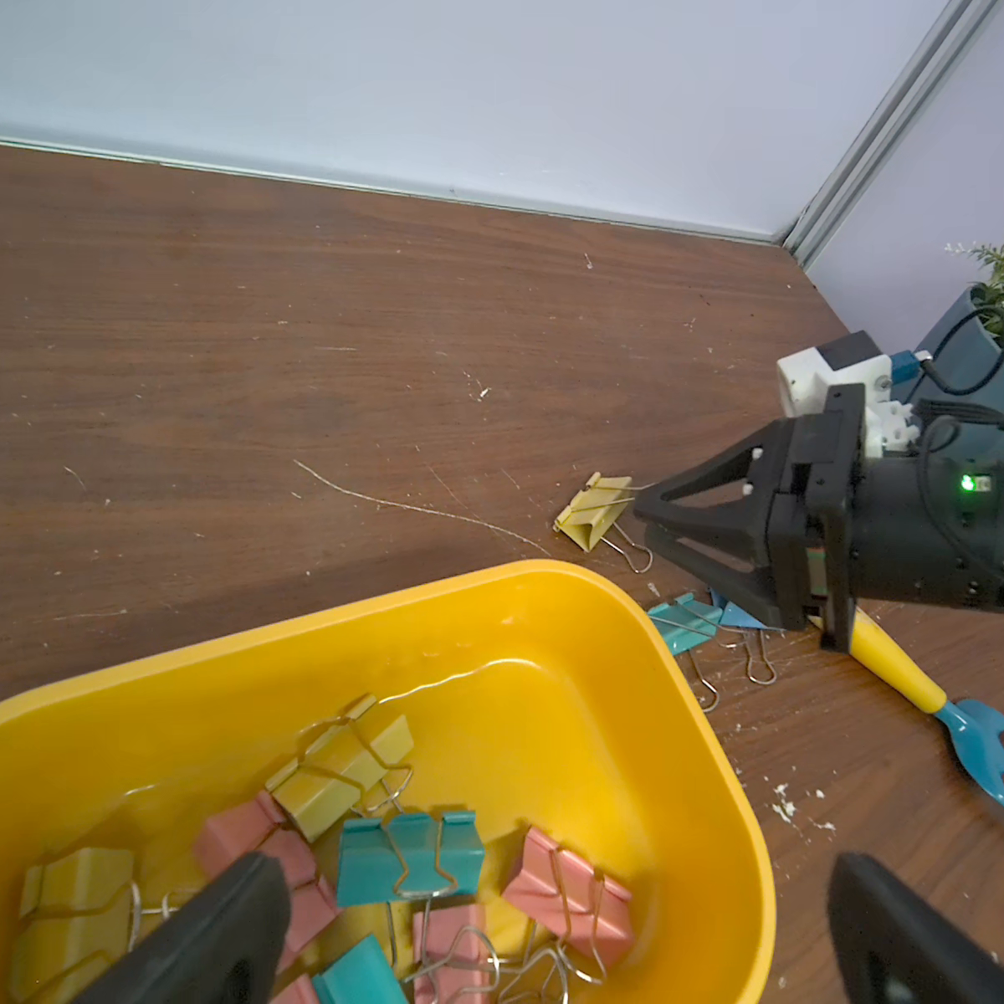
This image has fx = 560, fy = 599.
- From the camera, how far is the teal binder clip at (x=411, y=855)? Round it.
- 20 cm.
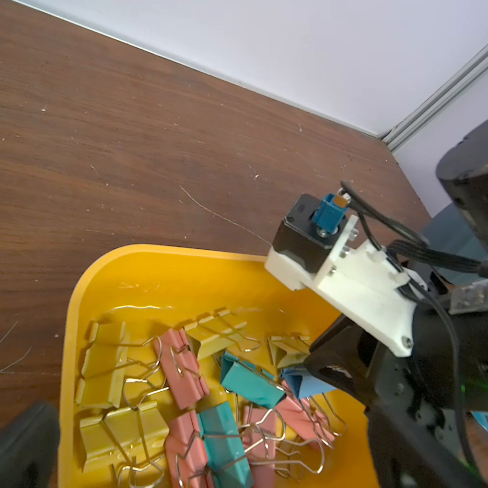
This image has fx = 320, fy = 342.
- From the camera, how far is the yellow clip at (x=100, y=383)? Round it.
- 21 cm.
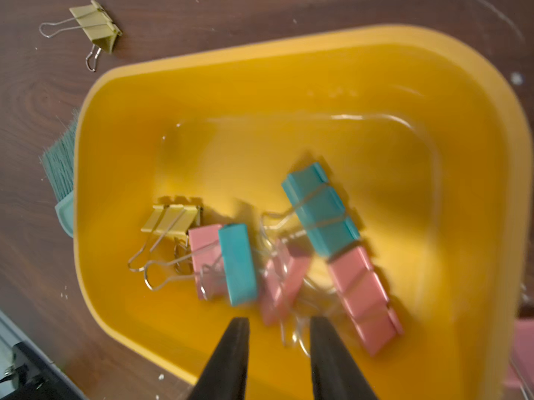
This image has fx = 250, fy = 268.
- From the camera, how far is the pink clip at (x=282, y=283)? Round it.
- 17 cm.
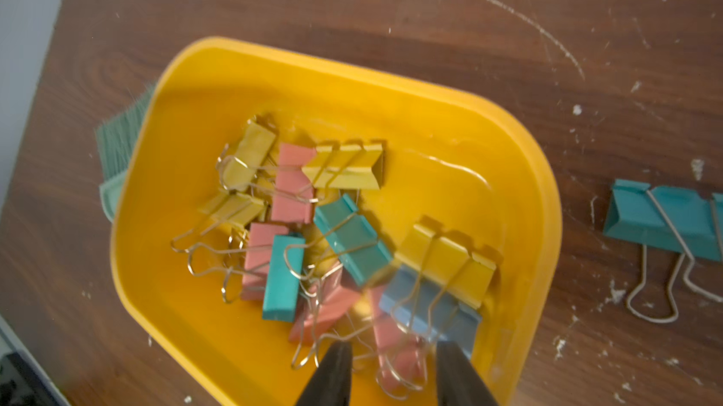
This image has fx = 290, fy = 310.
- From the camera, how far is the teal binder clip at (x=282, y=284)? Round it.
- 19 cm.
